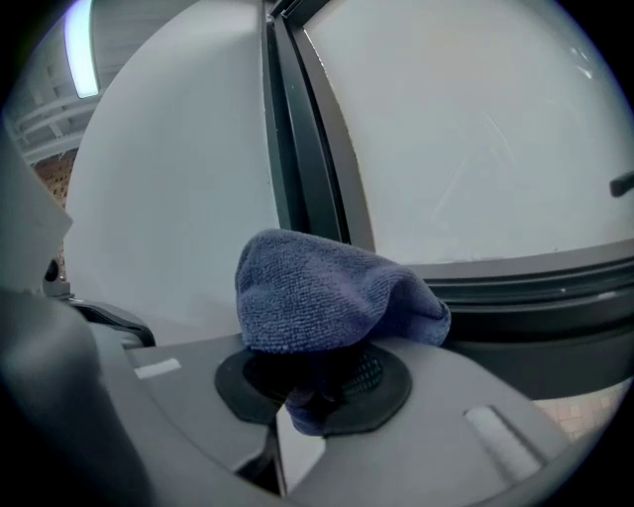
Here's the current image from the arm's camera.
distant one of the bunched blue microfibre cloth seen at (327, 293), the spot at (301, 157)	The spot at (301, 157)
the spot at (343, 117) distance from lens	195 millimetres
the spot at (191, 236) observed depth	145 millimetres
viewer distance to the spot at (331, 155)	154 millimetres
